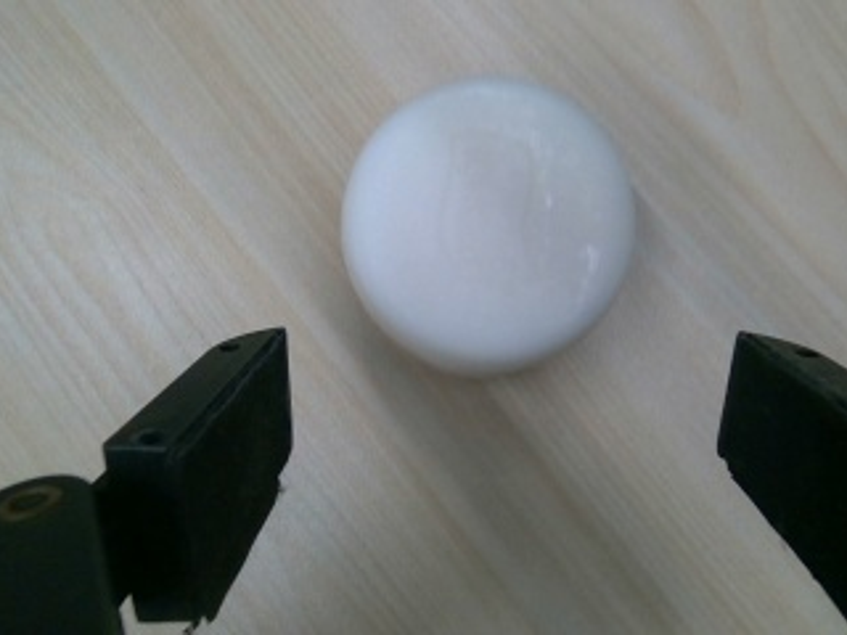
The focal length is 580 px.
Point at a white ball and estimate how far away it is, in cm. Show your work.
Location: (490, 215)
Endpoints: (356, 290), (619, 158)
Size in pixels = √((619 - 356)² + (290 - 158)²) = 294 px
Real size ≈ 6.2 cm
Distance from the camera = focal length × real size / size in pixels = 580 × 6.2 / 294 = 12.2 cm
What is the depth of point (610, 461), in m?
0.15
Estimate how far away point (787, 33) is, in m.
0.16
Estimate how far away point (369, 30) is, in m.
0.16
